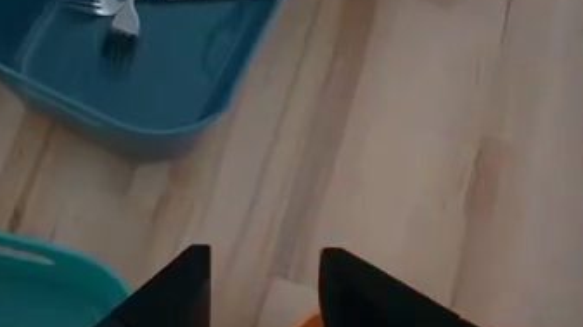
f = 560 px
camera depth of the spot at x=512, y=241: 459 mm
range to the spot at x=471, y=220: 456 mm
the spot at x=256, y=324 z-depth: 393 mm
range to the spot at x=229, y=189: 416 mm
